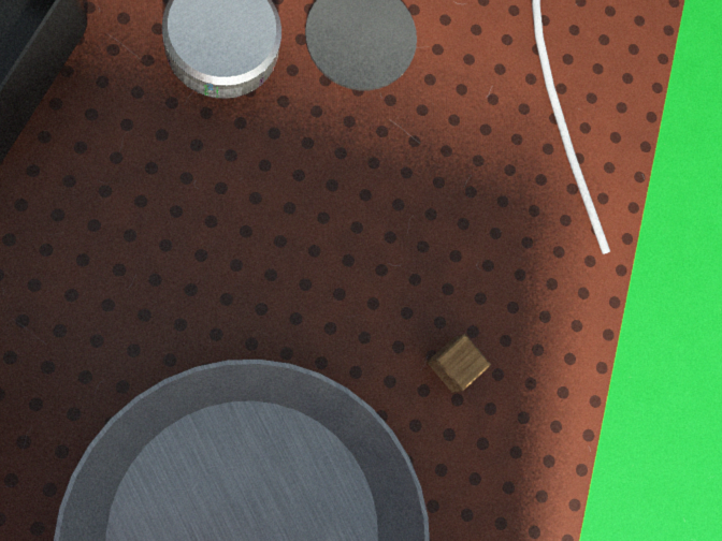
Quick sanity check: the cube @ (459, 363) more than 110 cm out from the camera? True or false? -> false
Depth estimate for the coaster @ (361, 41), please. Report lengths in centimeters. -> It's about 66.0 cm away.
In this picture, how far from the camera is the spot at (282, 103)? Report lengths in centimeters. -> It's 64.6 cm away.
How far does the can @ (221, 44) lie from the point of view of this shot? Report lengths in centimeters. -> Around 60.9 cm.
